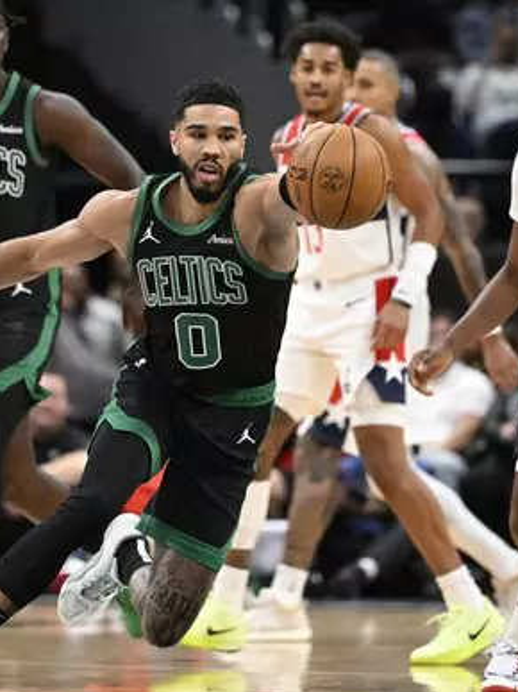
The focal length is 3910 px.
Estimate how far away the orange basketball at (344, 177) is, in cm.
1076.8
